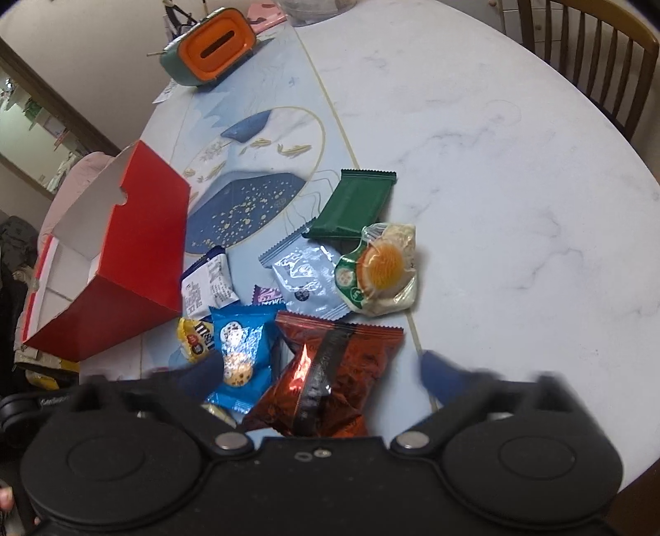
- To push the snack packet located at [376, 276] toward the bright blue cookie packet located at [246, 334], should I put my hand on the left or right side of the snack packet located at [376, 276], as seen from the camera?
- right
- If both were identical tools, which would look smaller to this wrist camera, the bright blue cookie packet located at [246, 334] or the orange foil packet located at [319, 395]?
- the bright blue cookie packet
